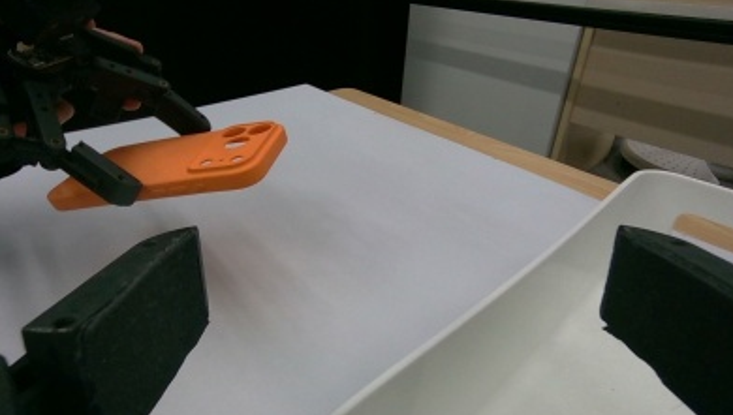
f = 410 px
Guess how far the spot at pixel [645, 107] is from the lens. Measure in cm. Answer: 126.0cm
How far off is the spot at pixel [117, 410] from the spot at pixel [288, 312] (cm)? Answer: 22.0cm
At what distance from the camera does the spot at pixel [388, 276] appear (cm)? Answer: 30.7cm
